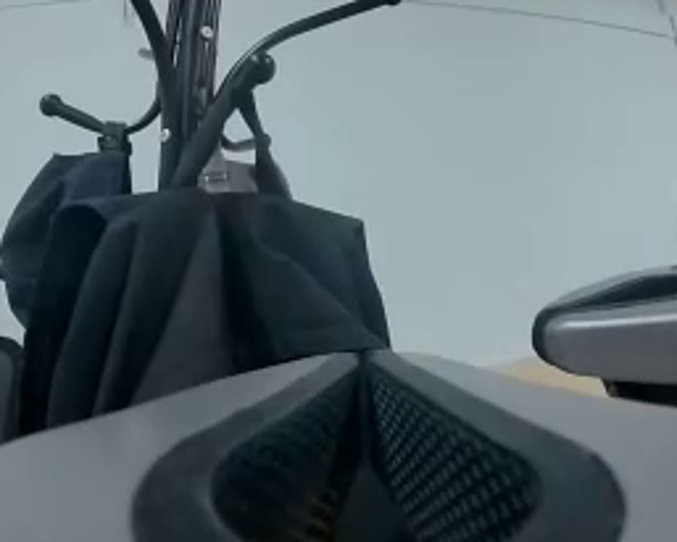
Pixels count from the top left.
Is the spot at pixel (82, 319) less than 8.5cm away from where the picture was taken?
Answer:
Nope
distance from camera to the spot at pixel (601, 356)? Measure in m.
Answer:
0.151m from the camera.
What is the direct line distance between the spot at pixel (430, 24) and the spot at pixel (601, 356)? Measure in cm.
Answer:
148.0cm or so.
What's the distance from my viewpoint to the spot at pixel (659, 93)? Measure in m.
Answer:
The depth is 1.466m.
